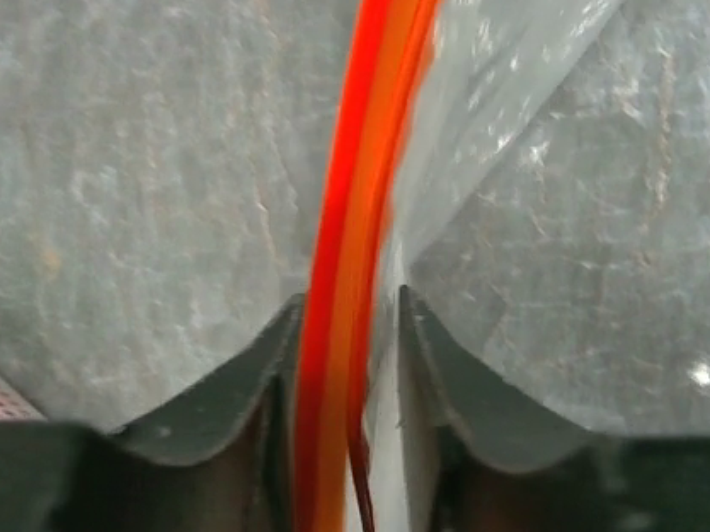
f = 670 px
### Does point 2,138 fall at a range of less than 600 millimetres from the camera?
yes

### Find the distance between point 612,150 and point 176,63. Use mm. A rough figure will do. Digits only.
271

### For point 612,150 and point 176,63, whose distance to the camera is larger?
point 176,63

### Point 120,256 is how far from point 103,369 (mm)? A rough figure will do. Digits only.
77

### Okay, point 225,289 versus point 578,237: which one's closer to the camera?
point 578,237

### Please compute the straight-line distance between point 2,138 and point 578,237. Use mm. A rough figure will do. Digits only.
406

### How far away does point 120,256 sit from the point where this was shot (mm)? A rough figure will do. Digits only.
445

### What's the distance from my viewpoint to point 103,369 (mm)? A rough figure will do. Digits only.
454

